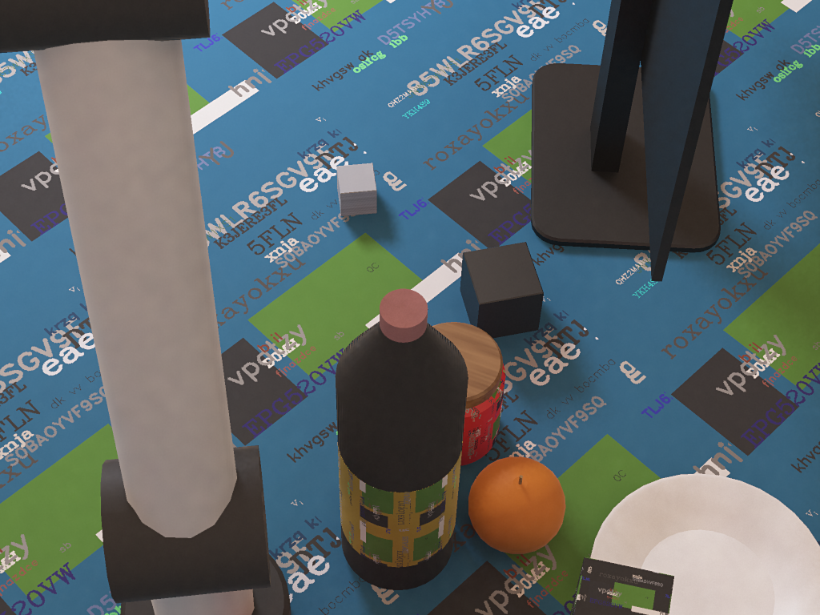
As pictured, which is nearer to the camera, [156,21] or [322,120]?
[156,21]

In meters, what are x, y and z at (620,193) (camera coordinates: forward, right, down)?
(1.411, 0.191, -0.104)

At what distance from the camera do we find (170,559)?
0.995 meters

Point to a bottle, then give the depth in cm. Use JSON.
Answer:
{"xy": [399, 445], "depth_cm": 101.2}

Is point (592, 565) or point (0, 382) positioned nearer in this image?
point (592, 565)

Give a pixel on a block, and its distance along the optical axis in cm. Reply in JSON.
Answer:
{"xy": [501, 290], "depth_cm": 128.8}

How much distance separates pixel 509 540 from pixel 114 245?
46.9 cm

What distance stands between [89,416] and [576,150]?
1.666 feet

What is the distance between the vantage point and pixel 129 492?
983 mm

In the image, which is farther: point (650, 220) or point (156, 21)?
point (650, 220)

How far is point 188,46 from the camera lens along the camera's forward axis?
152.3 cm

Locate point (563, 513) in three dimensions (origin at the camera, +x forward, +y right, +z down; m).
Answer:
(1.183, 0.117, 0.157)

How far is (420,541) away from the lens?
1.130 metres

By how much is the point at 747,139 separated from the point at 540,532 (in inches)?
19.47

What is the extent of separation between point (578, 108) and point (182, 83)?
2.449ft

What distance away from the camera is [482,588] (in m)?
1.192

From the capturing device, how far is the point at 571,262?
1.377 metres

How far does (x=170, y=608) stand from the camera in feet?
3.517

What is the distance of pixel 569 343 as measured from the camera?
4.349 feet
